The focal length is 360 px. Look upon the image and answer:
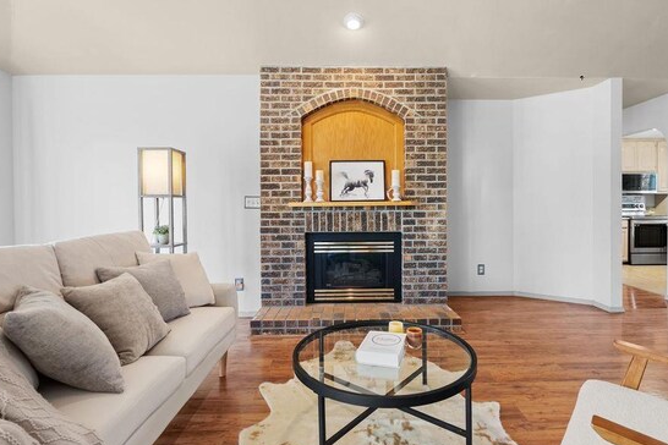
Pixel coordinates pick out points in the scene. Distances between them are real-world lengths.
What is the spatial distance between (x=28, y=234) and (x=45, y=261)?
2.87 metres

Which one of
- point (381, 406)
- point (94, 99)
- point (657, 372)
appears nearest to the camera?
point (381, 406)

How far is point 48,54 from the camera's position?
11.4 ft

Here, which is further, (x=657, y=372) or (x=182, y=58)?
(x=182, y=58)

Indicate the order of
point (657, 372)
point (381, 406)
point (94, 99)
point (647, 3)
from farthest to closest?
point (94, 99)
point (647, 3)
point (657, 372)
point (381, 406)

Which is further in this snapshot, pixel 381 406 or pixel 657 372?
pixel 657 372

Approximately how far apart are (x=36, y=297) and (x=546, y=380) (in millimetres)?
2670

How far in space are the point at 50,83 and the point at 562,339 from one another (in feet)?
17.6

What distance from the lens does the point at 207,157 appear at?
3.79 meters

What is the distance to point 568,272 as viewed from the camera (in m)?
3.92

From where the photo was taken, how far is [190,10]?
118 inches

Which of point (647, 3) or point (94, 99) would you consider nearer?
point (647, 3)

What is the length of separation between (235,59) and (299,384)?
2882 mm

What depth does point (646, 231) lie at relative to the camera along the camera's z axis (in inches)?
235

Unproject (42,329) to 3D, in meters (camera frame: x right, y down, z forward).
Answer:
(-0.96, 0.35, 1.26)

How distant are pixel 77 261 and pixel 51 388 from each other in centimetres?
69

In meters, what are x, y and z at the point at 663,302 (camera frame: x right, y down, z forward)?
(3.63, 0.88, 3.83)

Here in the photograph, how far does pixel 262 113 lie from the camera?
3529 mm

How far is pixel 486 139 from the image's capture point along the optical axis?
415 cm

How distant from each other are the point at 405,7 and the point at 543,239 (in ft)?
9.56

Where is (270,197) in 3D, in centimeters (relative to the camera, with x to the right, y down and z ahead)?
(-61, -25, 360)

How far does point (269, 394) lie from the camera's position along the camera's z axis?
219cm

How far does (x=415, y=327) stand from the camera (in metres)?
1.96
